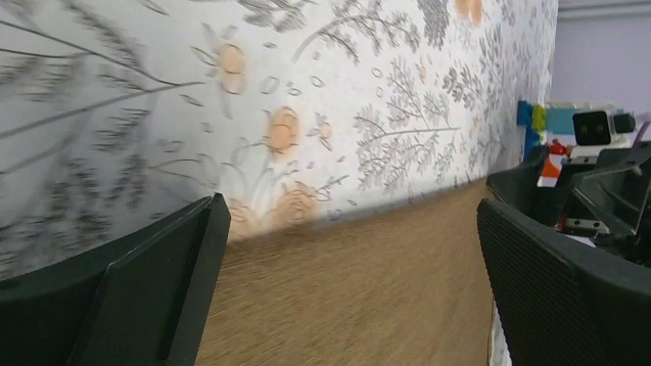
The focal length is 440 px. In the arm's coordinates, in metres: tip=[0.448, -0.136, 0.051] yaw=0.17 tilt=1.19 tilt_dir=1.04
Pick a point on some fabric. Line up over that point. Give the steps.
Fabric: at (277, 50)
Spot straight below the gripper: (257, 189)
Offset right in the picture ~ 0.011 m
Offset up in the picture ~ 0.055 m
Picture right, in the arm's axes = (cos(yaw), sin(yaw)) = (cos(0.17), sin(0.17)) = (0.986, 0.169)
Picture up, in the arm's axes = (-sin(yaw), cos(yaw)) = (-0.169, 0.986)
Move = offset right * picture right + offset up * picture up = 0.011 * (0.986, 0.169) + 0.055 * (-0.169, 0.986) = (0.002, 0.056) m
Goal = tip + move = (0.448, -0.136) + (0.002, 0.056) = (0.450, -0.080) m
Length of the move = sqrt(0.002**2 + 0.056**2) = 0.056 m
Lined up to begin with (within 0.02 m)? 0.056 >= 0.02, so no
